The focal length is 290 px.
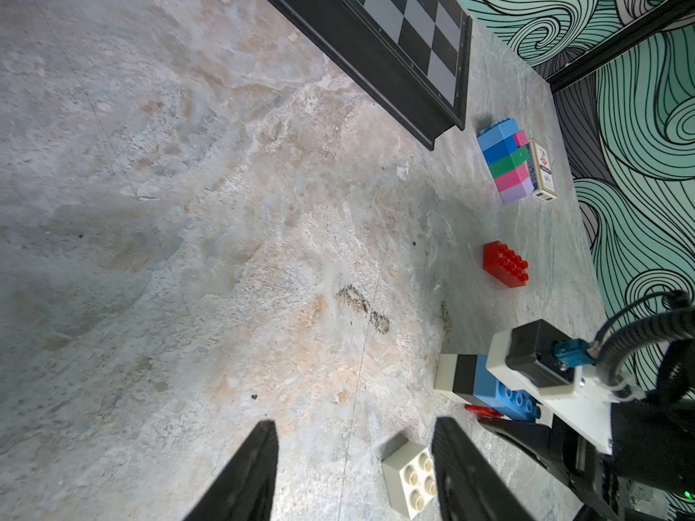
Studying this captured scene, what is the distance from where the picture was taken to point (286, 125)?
0.23 meters

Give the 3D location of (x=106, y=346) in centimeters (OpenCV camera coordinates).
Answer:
(-11.4, 3.8, 14.0)

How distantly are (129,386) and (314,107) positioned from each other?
21.8 centimetres

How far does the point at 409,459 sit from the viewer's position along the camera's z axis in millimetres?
206

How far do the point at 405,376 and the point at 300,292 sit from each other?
11.3cm

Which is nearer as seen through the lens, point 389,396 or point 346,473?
point 346,473

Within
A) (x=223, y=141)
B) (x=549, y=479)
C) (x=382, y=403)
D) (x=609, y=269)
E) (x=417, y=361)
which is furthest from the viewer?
(x=609, y=269)

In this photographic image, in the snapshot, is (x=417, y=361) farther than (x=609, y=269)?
No

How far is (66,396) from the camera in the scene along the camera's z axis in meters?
0.13

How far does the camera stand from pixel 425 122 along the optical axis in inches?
12.26

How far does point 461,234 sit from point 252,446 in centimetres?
30.8

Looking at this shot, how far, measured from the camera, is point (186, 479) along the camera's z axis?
14.6 centimetres

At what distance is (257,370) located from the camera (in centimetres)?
17.6

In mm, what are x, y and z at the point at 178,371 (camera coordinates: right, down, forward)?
(-88, 54, 154)

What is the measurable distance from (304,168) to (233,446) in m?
0.18

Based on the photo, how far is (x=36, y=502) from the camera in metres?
0.12

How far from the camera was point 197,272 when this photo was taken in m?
0.17

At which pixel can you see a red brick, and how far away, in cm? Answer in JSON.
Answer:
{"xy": [506, 263], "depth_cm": 34.1}
